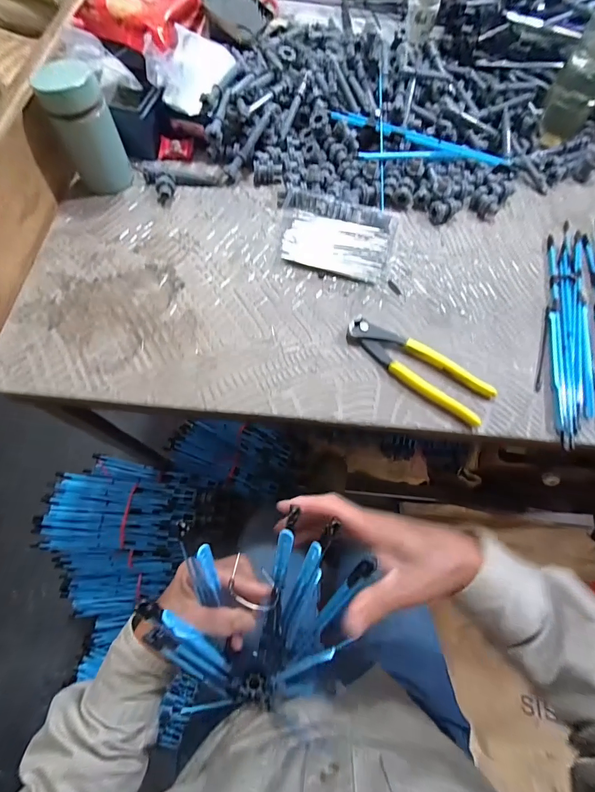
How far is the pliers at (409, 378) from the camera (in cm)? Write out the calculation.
Edge pixels: (346, 332), (480, 419)
Real span across the view ~ 17.3 cm
Span in the image = sqrt((480 - 346)**2 + (419 - 332)**2) = 160 px
Focal length ~ 360 px
Depth = focal length * real span / span in the image = 360 * 17.3 / 160 = 38.9 cm
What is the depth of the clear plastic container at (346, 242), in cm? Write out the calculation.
Edge pixels: (282, 207), (395, 235)
Real span across the view ~ 14.5 cm
Span in the image = sqrt((395 - 282)**2 + (235 - 207)**2) = 116 px
Depth = focal length * real span / span in the image = 360 * 14.5 / 116 = 45.0 cm
